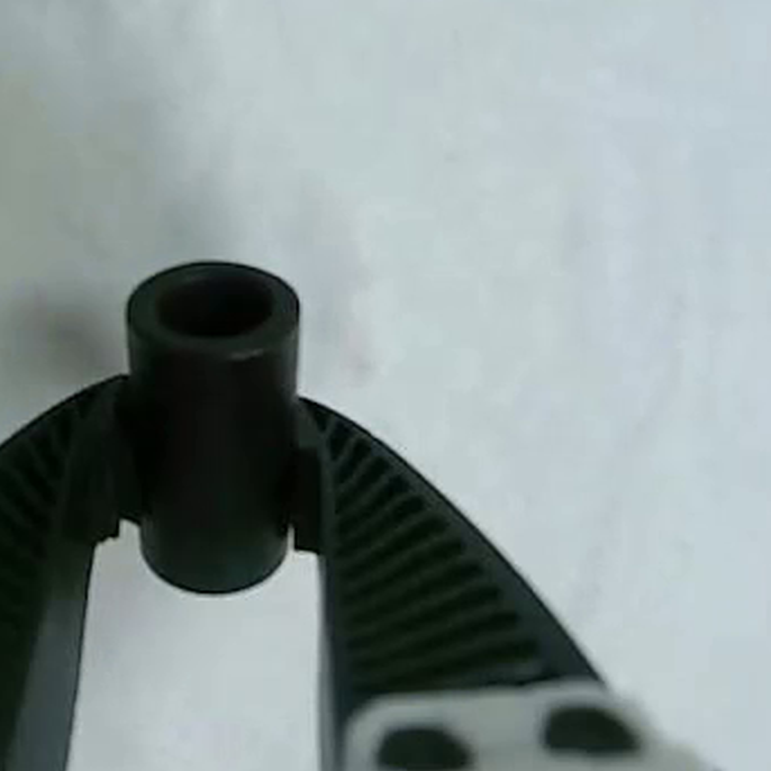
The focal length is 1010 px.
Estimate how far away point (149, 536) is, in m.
0.13
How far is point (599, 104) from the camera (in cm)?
13.8
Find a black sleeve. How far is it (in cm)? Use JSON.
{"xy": [216, 410], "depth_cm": 11.3}
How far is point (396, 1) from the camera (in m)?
0.13
